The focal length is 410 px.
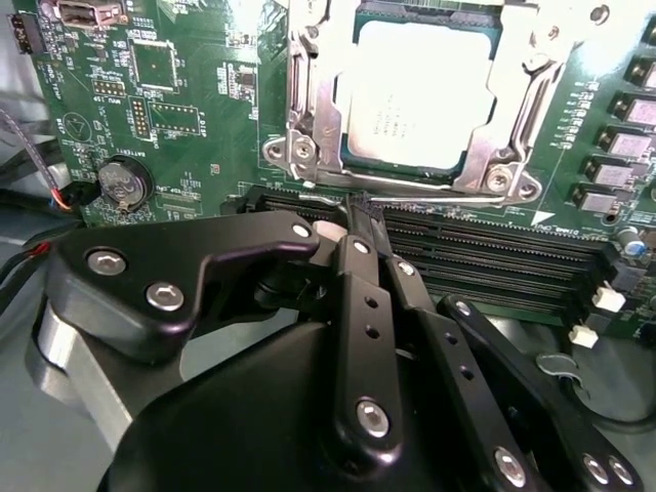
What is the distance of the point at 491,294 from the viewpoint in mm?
173

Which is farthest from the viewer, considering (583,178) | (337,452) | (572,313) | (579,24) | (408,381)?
(572,313)

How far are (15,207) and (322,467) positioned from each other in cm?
23.5

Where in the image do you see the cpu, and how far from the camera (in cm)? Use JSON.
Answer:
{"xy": [414, 92], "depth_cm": 12.7}

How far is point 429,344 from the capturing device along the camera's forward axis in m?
0.094

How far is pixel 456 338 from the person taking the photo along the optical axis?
99 millimetres

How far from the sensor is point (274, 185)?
0.539 feet

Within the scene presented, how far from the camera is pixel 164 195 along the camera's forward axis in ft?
0.582

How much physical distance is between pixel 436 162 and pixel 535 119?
33 mm

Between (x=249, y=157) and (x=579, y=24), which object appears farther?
(x=249, y=157)

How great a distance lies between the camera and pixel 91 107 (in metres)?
0.159

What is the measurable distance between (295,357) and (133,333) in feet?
0.097

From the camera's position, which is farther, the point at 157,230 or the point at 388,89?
the point at 388,89

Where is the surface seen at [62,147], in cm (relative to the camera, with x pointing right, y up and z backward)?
(-11.4, 4.1, -17.3)

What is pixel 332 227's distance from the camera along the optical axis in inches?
5.30

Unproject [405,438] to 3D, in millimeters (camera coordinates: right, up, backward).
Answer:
(14, -35, -73)

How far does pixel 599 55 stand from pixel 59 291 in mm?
150

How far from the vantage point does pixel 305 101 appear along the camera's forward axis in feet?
0.448
